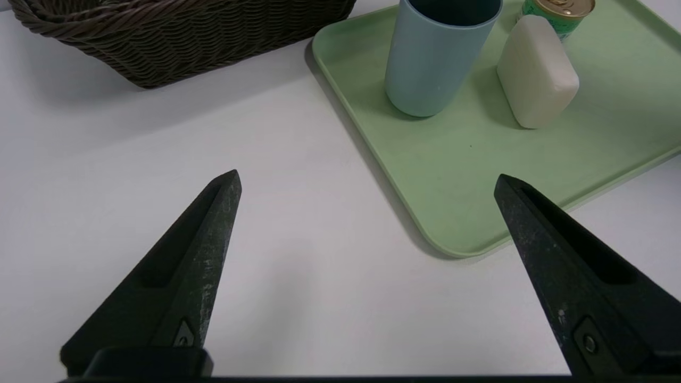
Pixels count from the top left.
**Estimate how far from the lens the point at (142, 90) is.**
approx. 32.2 cm

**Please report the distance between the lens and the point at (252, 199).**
approx. 27.8 cm

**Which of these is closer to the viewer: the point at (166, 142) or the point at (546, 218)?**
the point at (546, 218)

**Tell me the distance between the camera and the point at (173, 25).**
approx. 25.6 cm

